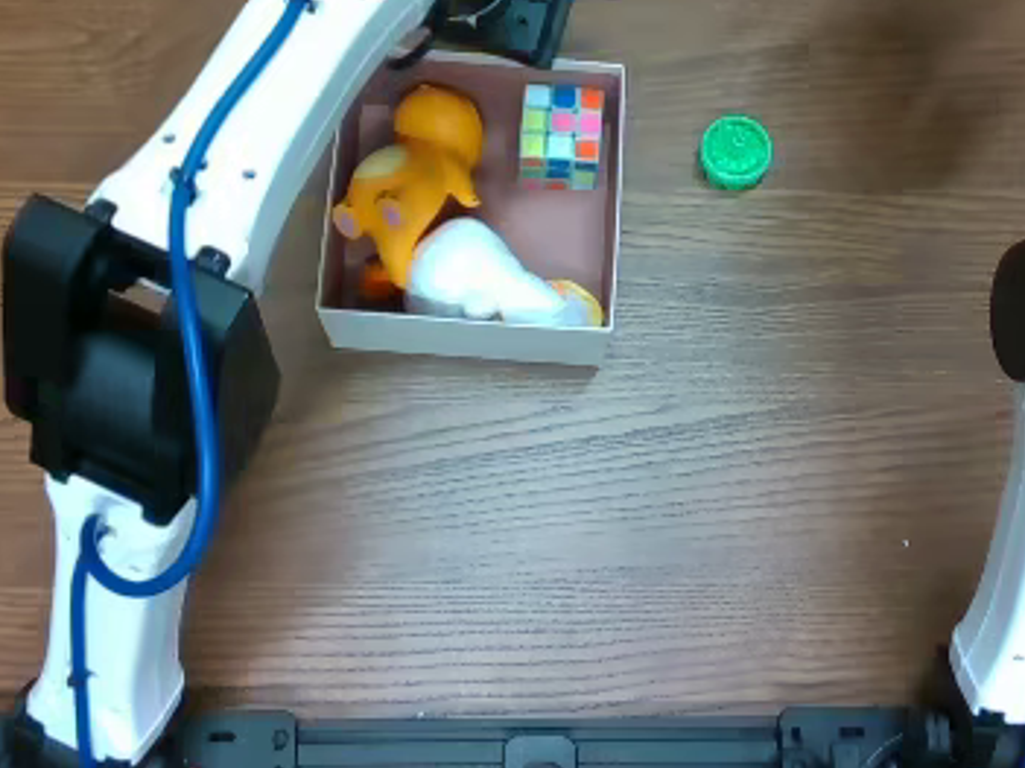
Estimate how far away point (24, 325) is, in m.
0.50
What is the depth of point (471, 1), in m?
0.70
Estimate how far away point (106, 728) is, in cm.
64.5
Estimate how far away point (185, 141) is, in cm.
50.3
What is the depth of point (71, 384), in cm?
51.7
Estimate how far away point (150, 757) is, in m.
0.68
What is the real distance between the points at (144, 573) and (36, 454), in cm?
7.5
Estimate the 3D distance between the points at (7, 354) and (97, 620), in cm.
15.2
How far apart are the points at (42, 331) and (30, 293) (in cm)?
1.8
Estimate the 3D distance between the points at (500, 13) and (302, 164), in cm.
23.7
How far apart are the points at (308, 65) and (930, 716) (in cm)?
48.2
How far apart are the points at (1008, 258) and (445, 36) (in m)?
0.33
